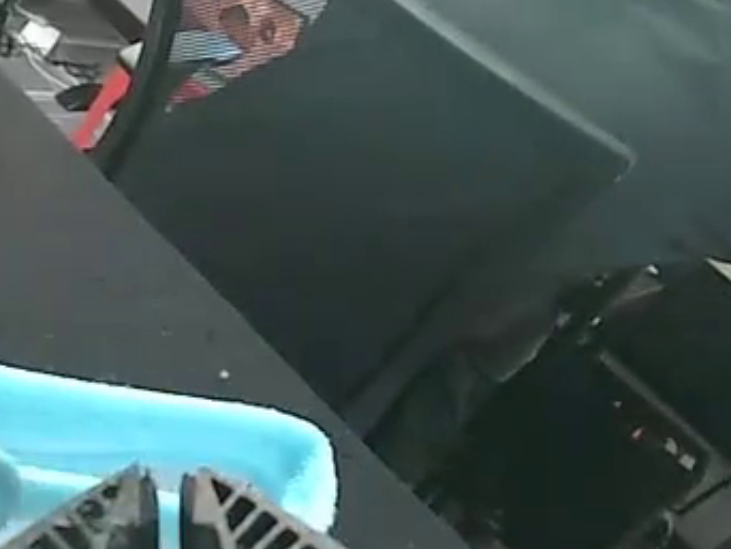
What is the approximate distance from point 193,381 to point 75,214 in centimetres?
12.5

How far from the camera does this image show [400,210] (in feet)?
2.578

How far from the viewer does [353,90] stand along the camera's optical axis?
764 millimetres

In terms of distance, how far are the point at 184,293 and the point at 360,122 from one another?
282 millimetres

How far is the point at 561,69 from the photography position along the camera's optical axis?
78.0 cm

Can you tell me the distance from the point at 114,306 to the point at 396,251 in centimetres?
34.7

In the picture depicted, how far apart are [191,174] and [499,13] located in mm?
287

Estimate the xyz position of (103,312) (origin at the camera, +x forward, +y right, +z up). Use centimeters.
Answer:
(48.8, -13.5, -2.0)

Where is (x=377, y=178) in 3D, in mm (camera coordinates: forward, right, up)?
(780, 9, 77)

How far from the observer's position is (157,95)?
2.803ft

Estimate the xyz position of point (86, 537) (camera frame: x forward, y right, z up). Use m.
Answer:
(0.104, -0.031, -0.030)

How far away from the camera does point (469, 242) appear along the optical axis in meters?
0.783

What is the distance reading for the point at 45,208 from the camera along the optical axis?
524mm

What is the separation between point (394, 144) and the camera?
764 millimetres

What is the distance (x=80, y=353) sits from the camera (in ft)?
1.503

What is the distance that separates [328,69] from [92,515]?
68.7cm

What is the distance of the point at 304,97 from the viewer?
2.574 ft
